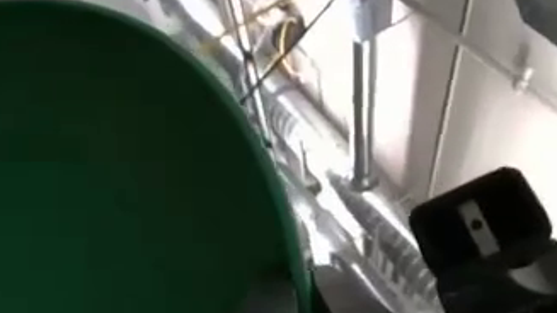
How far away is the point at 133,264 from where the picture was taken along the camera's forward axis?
148 millimetres

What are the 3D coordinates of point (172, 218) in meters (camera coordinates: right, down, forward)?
(-0.028, 0.016, 0.142)

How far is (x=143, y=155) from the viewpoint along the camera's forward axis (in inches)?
5.66

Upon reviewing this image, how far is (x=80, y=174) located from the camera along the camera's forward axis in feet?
0.501

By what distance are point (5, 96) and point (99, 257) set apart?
0.172 ft

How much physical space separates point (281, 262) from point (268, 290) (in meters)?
0.022

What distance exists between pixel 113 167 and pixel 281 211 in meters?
0.062

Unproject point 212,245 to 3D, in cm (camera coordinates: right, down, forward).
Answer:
(-1.6, 2.2, 13.4)

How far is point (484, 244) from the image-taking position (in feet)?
0.933

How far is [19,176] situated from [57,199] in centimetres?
1.4

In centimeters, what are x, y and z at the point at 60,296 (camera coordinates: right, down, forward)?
(-6.3, 4.0, 15.3)

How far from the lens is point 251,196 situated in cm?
12.3

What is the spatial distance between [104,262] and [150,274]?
0.052ft

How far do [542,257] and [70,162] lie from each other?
0.223 metres

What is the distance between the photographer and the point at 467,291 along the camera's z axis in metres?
0.263

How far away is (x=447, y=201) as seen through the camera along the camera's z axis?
0.293 m

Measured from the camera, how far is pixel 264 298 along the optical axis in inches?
3.44

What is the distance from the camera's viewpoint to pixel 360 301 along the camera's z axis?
3.48 inches
